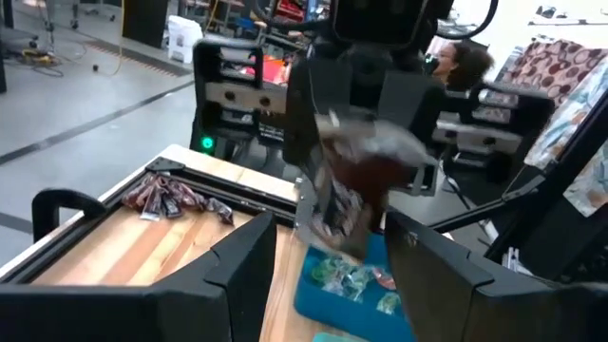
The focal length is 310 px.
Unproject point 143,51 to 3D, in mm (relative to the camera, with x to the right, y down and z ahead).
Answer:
(-2589, -1948, 4878)

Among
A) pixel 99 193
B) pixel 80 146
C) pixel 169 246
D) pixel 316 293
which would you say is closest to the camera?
pixel 316 293

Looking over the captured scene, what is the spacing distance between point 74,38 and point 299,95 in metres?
5.49

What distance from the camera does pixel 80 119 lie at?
2.49 m

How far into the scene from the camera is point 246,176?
0.74 metres

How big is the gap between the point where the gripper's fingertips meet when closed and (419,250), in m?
0.04

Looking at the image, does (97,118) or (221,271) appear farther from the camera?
(97,118)

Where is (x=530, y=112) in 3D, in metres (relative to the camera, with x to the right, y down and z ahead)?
(0.116, -0.032, 0.157)

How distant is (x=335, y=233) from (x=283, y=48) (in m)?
2.89

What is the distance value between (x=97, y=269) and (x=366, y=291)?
1.344 feet

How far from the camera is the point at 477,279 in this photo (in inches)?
2.45

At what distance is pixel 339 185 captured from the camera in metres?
0.10

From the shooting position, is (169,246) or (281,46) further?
(281,46)

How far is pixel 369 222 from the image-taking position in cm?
10.7

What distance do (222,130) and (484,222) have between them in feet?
2.18

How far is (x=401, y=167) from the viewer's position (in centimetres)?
10.0

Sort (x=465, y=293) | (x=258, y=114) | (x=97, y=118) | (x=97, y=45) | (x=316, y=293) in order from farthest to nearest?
(x=97, y=45)
(x=97, y=118)
(x=316, y=293)
(x=258, y=114)
(x=465, y=293)

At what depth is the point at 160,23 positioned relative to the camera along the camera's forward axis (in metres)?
4.75

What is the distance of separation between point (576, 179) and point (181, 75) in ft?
15.54

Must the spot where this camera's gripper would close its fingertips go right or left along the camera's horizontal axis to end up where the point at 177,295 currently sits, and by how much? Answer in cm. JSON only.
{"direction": "left", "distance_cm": 2.6}

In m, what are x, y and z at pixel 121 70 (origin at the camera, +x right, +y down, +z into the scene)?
(-2.305, -1.283, 3.804)

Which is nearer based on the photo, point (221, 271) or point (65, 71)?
point (221, 271)

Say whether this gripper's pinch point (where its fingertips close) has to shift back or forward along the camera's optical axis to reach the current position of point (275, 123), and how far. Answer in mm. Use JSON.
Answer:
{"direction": "forward", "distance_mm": 75}

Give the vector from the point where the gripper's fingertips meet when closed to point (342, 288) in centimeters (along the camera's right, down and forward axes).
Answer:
(5.0, 16.9, 39.5)

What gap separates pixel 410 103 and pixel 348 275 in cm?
44.0

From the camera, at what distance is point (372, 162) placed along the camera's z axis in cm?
10.0

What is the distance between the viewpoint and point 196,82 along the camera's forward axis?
0.17 metres
